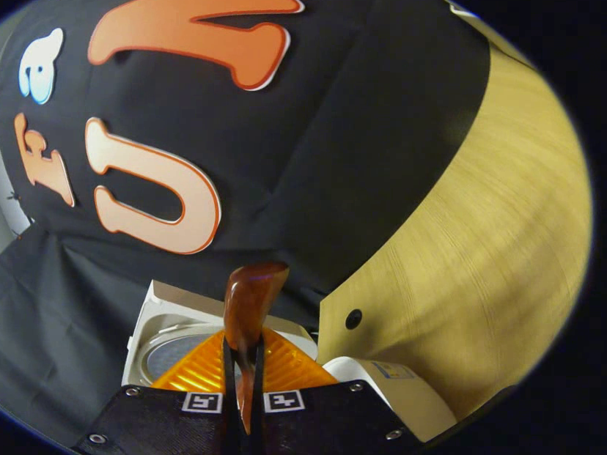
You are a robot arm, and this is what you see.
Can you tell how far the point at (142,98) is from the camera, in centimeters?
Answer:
24.1 centimeters
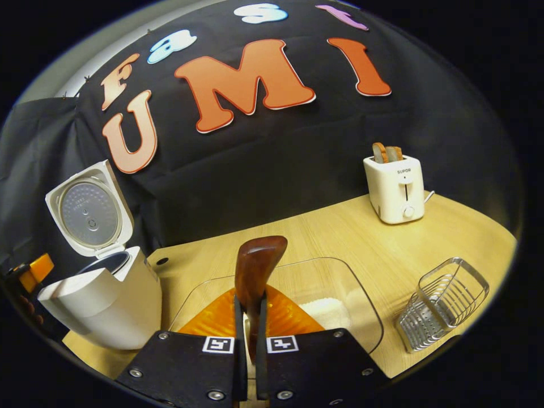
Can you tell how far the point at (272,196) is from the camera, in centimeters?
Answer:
59.2 centimeters
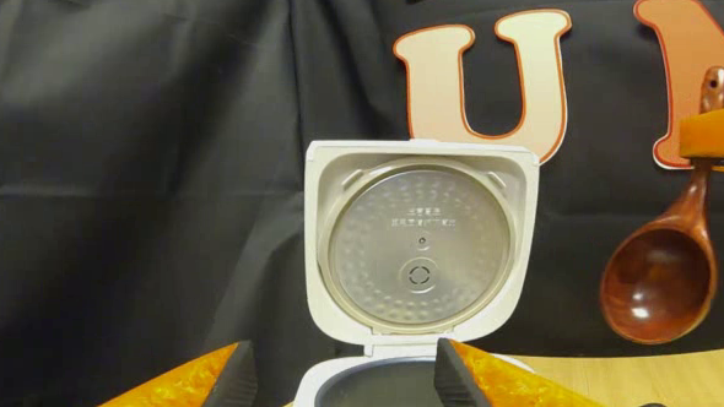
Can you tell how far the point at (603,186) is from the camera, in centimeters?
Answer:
53.0 centimeters
